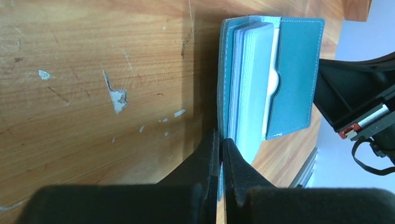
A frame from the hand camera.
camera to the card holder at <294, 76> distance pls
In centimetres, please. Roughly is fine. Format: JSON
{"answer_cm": 21}

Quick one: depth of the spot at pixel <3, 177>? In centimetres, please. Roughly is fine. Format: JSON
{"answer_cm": 8}

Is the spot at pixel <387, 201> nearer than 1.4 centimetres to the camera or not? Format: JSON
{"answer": false}

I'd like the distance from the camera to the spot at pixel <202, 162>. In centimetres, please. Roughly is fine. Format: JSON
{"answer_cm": 10}

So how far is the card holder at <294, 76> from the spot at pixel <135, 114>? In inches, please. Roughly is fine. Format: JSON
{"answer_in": 6}

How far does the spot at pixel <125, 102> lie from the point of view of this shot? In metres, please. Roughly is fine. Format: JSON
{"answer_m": 0.11}

